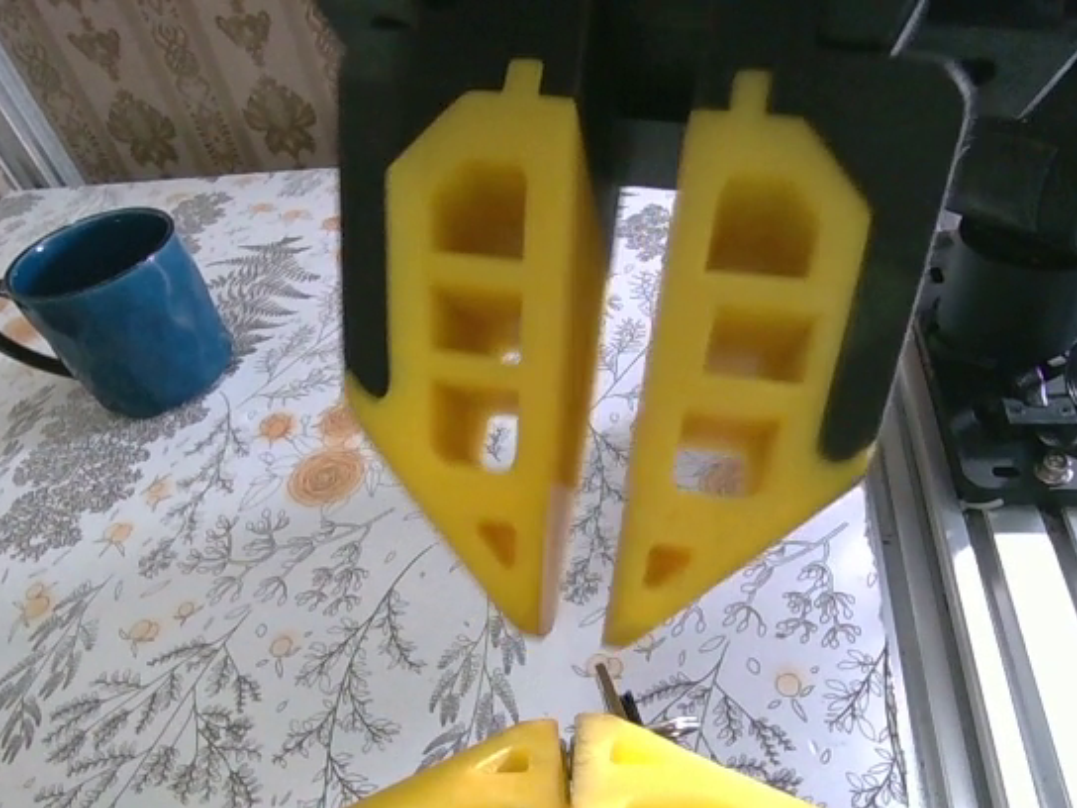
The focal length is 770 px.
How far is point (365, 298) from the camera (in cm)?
8.8
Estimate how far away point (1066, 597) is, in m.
0.288
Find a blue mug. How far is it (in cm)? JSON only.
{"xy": [111, 288], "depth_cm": 37.7}
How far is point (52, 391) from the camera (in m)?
0.472
